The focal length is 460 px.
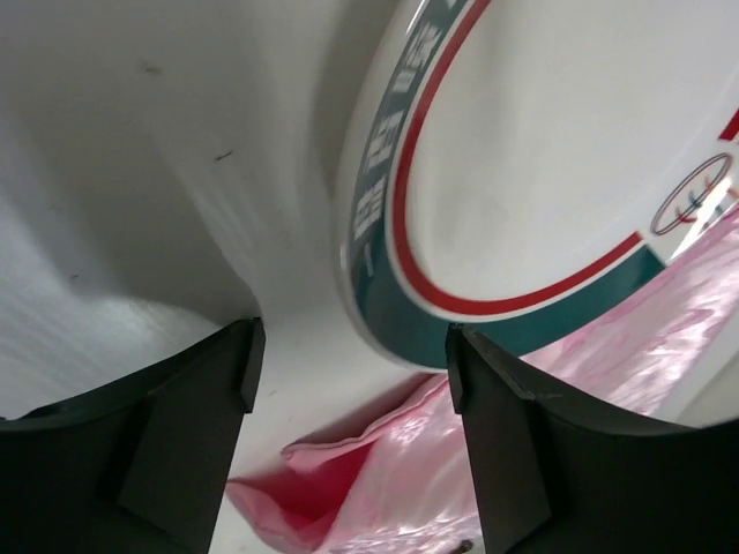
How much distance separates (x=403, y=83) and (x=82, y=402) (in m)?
0.090

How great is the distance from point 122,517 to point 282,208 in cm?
7.9

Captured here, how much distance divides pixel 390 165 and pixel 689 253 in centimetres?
24.3

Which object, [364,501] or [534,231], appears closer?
[534,231]

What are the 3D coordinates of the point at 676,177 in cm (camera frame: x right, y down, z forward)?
(13.2, -4.5, 19.3)

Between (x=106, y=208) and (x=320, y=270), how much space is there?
0.064 m

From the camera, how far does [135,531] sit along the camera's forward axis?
81 mm

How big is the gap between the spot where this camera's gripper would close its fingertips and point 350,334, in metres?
0.029

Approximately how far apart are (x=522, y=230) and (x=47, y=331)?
0.517 ft

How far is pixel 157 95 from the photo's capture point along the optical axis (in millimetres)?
92

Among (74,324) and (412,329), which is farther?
(412,329)

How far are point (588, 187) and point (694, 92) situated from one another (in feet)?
0.157

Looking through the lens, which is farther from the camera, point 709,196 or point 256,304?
point 709,196

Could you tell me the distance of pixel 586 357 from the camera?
0.318 m

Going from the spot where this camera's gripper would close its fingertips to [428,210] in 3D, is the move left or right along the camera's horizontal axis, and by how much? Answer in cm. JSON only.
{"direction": "right", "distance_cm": 2.5}

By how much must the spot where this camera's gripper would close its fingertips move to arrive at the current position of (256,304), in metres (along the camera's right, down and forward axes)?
(-0.030, -0.009, -0.005)

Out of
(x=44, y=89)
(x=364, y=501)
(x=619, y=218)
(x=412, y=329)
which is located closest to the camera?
(x=44, y=89)

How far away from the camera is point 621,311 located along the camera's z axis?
0.940 ft

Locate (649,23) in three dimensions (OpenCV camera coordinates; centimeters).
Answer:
(8.3, -7.6, 13.2)

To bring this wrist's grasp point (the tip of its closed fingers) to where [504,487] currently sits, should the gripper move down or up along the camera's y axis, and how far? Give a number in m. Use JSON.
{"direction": "down", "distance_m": 0.028}

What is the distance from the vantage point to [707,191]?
198mm

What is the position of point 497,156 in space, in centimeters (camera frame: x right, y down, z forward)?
(4.0, -3.9, 14.2)

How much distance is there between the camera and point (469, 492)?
1.083 ft

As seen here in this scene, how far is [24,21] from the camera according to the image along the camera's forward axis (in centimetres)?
7.6

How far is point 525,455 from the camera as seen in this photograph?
0.083 m

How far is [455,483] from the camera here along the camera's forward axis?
0.310m

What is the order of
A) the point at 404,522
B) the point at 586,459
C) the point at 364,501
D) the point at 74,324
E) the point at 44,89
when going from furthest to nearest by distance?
the point at 404,522 > the point at 364,501 > the point at 74,324 > the point at 44,89 > the point at 586,459
